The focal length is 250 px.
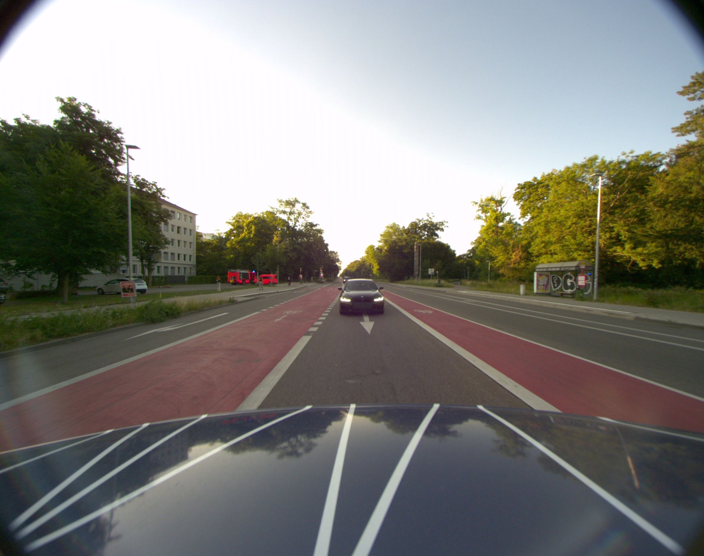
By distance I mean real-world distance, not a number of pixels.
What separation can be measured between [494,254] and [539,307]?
29.9m

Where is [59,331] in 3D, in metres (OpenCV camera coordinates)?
(-7.77, 1.35, 6.54)

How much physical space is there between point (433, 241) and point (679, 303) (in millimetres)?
59928

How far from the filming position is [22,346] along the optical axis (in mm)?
5898

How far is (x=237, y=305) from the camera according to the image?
52.2 ft

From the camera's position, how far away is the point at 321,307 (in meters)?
13.7

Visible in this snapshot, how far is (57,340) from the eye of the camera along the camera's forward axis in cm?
665

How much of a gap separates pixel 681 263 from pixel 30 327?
53.1m

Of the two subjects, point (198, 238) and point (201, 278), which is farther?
point (198, 238)

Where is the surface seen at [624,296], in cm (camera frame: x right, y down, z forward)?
(1779, 101, 1620)

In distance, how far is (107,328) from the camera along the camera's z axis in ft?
25.4

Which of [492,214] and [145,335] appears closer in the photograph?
[145,335]

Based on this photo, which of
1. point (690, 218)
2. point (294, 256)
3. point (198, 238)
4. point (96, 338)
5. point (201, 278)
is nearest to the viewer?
point (96, 338)

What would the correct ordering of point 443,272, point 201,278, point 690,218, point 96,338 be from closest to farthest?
point 96,338 < point 690,218 < point 201,278 < point 443,272

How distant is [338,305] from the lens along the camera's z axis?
1435 centimetres

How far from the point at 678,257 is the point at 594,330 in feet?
127

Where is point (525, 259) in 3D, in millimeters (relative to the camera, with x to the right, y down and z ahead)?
(24208, -2921, 34820)

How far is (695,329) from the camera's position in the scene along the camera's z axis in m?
8.57

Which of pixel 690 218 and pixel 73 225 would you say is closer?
pixel 73 225

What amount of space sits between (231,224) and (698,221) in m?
89.0

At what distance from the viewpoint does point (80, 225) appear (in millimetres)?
13371

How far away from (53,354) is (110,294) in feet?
73.5

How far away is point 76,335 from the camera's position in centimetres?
707
